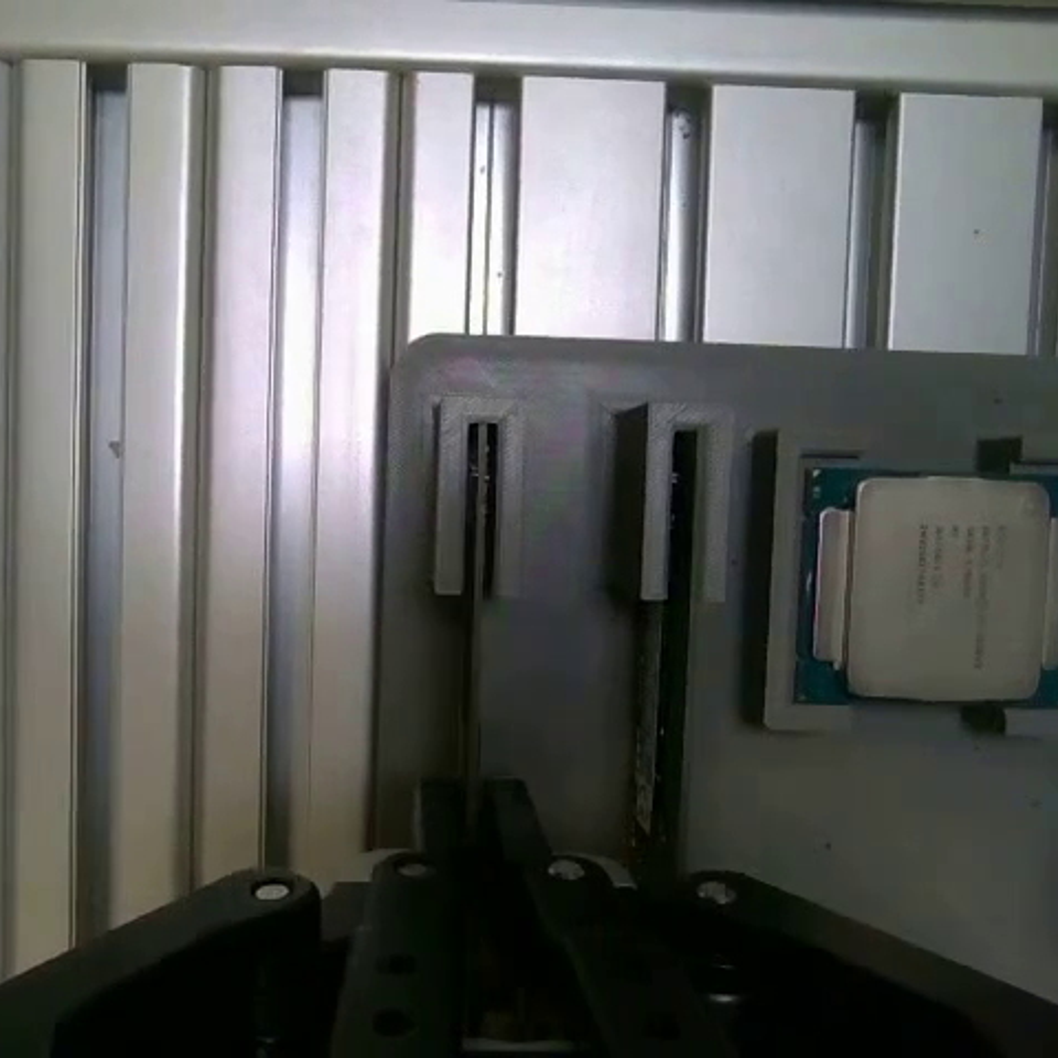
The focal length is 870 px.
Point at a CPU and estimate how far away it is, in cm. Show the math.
Location: (937, 587)
Edge pixels: (934, 701), (940, 476)
Apparent span = √((940 − 934)² + (701 − 476)²) = 225 px
Real span ≈ 4.2 cm
Depth = focal length × real span / apparent span = 870 × 4.2 / 225 = 16.2 cm
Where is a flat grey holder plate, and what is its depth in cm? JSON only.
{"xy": [565, 660], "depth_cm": 17.5}
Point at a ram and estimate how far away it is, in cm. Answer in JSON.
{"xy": [470, 660], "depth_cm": 17.2}
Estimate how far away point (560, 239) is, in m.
0.179
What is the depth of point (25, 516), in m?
0.181
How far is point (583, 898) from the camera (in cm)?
9.9
